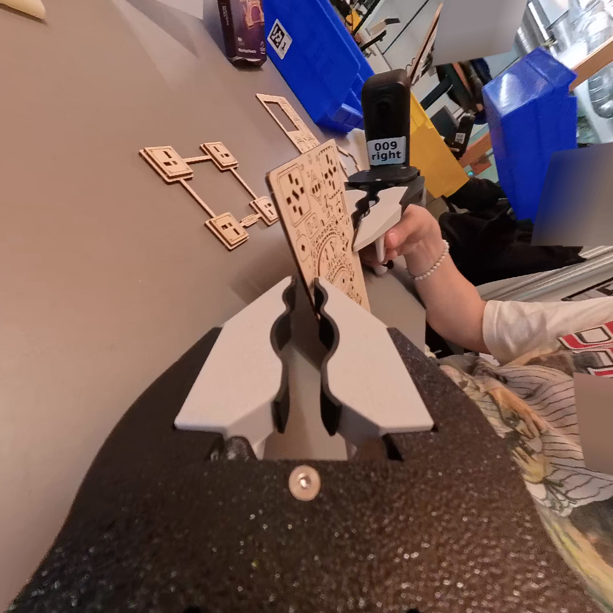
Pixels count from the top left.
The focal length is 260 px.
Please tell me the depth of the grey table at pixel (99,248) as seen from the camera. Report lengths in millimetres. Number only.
129
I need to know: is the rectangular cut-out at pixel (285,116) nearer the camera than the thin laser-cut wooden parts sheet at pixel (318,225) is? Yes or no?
no
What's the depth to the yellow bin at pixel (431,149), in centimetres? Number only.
62.4
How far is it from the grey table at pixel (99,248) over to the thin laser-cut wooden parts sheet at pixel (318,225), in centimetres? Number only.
11.5
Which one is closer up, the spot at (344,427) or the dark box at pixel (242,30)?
spot at (344,427)
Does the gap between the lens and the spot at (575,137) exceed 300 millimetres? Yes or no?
yes
